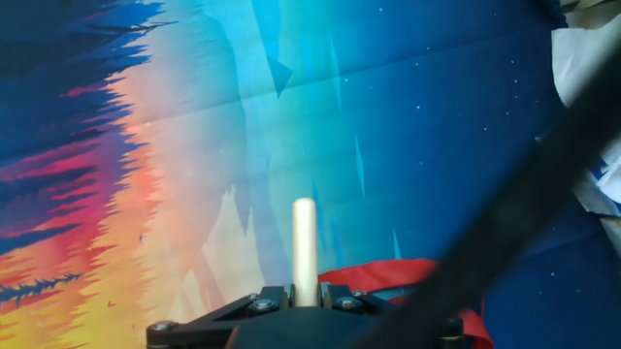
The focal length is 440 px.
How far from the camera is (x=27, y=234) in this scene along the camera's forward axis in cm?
37.0

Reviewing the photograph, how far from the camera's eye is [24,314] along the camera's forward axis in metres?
0.369

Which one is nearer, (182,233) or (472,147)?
(182,233)

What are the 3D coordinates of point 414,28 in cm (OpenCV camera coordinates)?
(9.5, -13.3, 41.1)

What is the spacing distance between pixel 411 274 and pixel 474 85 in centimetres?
18.8

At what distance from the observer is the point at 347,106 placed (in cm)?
40.4

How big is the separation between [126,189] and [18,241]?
3.81 inches

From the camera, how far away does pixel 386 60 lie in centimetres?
40.8

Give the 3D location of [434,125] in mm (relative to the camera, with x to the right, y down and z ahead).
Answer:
(114, -43, 414)

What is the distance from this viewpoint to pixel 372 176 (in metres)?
0.406

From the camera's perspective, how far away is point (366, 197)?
40.6 centimetres

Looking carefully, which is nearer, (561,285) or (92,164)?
(92,164)

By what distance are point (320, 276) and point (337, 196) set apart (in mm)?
74

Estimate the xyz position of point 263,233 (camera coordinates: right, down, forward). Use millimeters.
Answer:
(-45, 56, 394)

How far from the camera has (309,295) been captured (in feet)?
0.509

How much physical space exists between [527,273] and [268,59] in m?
0.319

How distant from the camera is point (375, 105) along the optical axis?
1.335ft

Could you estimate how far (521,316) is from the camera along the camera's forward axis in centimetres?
42.4

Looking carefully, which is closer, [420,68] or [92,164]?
[92,164]

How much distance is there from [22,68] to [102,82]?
65 mm

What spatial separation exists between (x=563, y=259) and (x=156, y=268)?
0.382 meters
